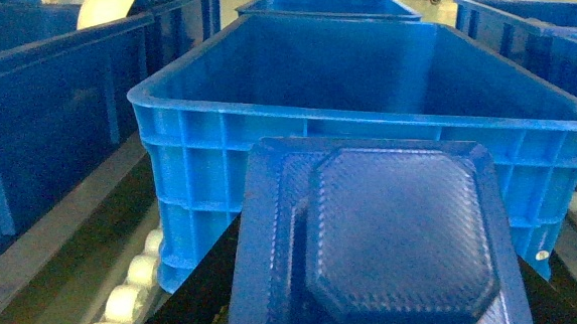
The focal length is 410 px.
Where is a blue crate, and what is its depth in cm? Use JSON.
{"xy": [186, 108], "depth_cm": 24.3}
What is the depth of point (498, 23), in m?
0.781
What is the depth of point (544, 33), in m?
0.610
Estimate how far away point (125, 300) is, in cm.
31.7
